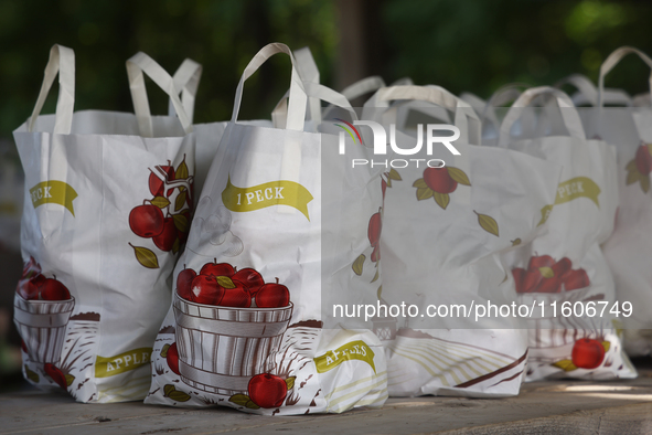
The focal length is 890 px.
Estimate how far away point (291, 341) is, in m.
1.07
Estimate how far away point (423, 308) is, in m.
1.21
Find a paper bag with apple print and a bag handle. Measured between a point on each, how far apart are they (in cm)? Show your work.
Paper bag with apple print: pixel (271, 275), depth ≈ 106.3 cm
Bag handle: pixel (436, 99), depth ≈ 125.2 cm
Difference across the image ≈ 32.2 cm
Depth difference = 125.2 - 106.3 = 18.9 cm
Distance = √(difference across the image² + depth difference²) = √(32.2² + 18.9²) = 37.3 cm
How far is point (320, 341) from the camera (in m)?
1.09
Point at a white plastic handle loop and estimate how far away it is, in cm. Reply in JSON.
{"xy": [64, 88], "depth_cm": 113.9}
